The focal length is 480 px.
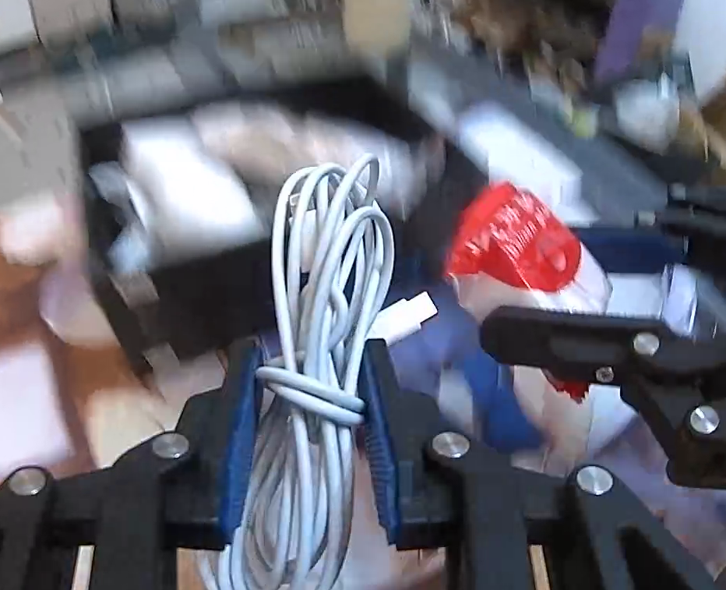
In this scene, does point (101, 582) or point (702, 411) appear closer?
point (101, 582)

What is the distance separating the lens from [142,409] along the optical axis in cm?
17.0

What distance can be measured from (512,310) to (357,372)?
0.040 metres

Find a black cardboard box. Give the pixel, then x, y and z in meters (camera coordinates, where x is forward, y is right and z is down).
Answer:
[191, 273], at (0.181, -0.068, -0.007)

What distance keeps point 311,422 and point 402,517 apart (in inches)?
1.46

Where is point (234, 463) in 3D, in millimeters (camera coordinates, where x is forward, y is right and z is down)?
(80, -22, 31)

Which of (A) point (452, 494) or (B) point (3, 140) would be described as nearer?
(A) point (452, 494)

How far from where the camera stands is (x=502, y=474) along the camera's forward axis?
0.075 m

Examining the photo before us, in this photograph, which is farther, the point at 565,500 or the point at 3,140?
the point at 3,140

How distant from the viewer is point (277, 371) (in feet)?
0.327

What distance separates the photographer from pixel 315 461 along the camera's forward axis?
4.13 inches

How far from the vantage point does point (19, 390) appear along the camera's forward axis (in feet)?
0.532

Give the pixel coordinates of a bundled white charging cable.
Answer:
(315, 336)

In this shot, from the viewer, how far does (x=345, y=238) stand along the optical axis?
0.112m

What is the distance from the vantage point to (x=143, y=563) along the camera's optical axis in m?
0.052

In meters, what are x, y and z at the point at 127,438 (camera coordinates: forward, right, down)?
(0.162, -0.088, 0.058)

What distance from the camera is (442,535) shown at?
73 mm

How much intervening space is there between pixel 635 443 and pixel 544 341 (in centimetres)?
12.5
